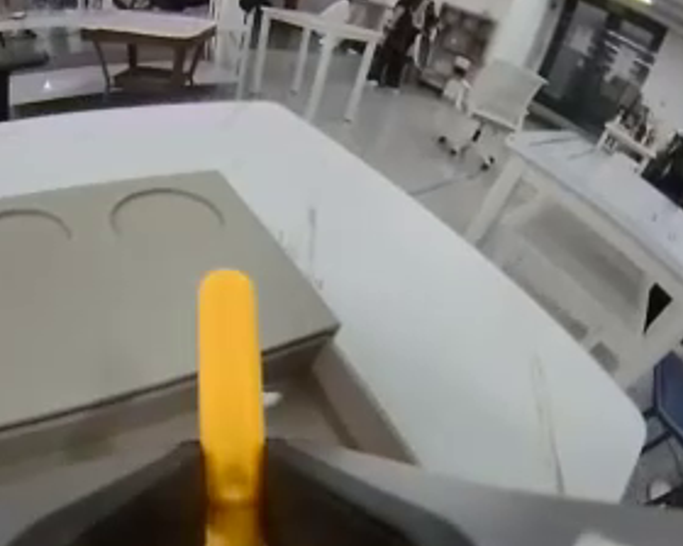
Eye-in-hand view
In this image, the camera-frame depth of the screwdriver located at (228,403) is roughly 4.0 inches.
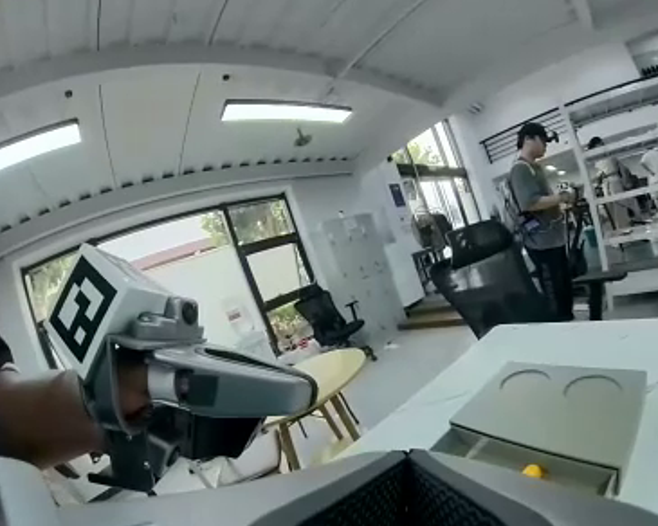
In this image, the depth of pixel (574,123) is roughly 72.0 inches.
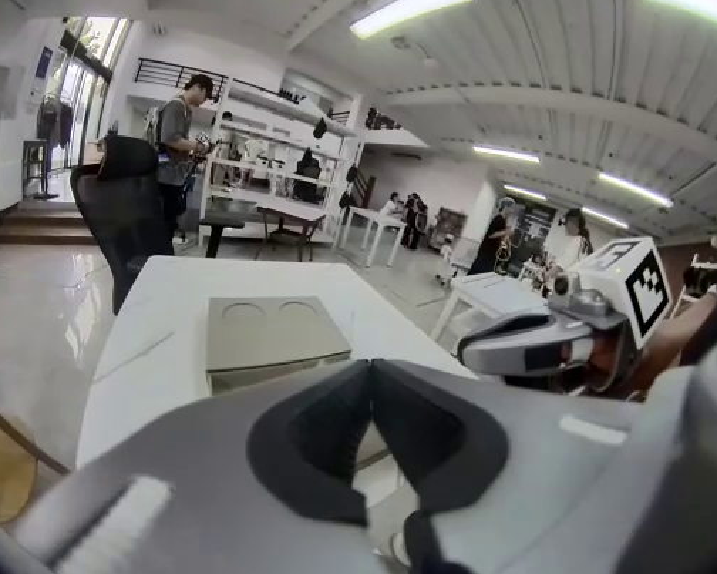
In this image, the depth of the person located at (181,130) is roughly 44.5 inches.
